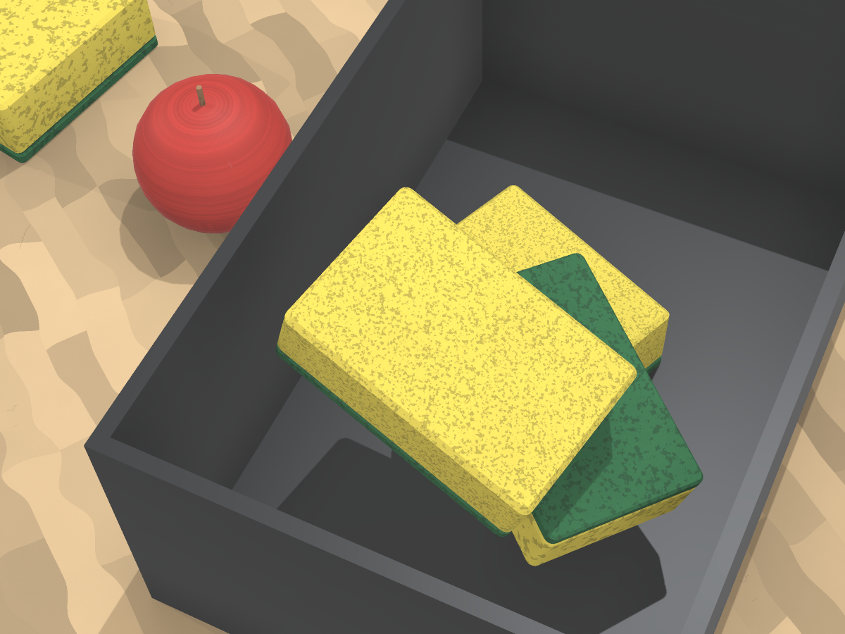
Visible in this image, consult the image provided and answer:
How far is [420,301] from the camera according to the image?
19.90 inches

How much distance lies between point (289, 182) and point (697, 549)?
0.690 ft

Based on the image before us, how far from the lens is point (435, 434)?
489 mm

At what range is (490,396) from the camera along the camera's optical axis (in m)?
0.498

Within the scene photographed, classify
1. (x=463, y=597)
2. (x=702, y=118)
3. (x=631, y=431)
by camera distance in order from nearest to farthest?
(x=463, y=597)
(x=631, y=431)
(x=702, y=118)

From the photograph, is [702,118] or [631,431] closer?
[631,431]

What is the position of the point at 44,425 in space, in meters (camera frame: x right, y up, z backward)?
(-0.157, -0.045, -0.624)

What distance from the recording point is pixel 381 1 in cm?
75.6

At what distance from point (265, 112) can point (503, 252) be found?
4.73 inches

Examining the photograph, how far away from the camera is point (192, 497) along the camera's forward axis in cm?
47.2

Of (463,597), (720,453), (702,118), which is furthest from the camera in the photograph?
(702,118)

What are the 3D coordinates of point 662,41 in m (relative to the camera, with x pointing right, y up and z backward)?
(0.103, 0.118, -0.646)

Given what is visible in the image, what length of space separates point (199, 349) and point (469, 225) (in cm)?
14.9

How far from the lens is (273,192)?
535mm

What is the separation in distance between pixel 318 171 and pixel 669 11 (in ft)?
0.567

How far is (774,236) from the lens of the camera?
662 millimetres

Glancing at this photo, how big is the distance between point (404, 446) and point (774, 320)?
0.205 meters

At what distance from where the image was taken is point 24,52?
2.262 feet

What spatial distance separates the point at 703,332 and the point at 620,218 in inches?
2.72

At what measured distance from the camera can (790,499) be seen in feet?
1.948

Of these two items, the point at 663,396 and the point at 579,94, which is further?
the point at 579,94

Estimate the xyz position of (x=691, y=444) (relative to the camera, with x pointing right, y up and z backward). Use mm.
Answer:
(108, -51, -605)

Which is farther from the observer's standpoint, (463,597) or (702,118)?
(702,118)
